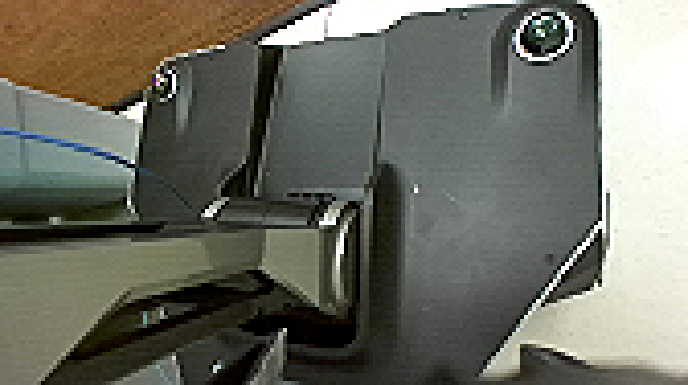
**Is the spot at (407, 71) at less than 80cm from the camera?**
Yes

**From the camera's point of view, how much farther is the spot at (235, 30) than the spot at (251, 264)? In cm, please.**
61.6cm

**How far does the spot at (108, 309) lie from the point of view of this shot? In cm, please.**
17.7cm

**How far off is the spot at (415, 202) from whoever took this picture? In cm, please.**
40.5cm

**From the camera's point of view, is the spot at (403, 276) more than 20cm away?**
Yes

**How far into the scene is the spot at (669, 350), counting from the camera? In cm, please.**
54.0cm

